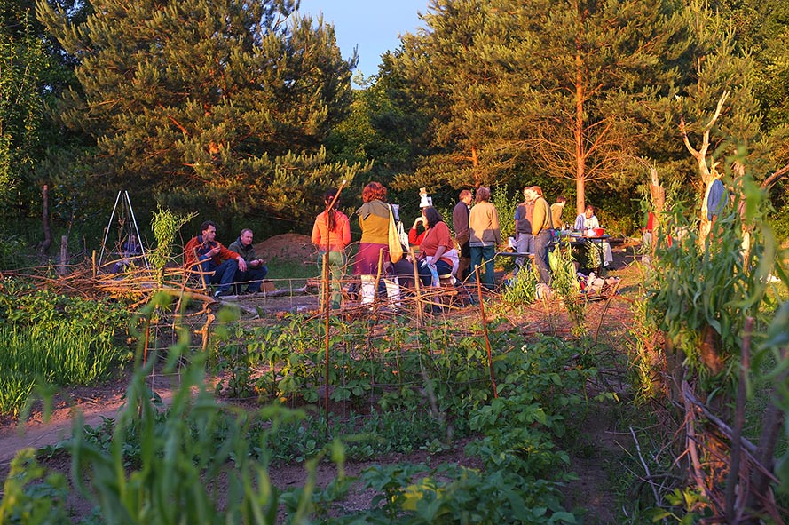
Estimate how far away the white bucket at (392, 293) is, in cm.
577.0
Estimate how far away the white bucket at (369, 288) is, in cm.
670.3
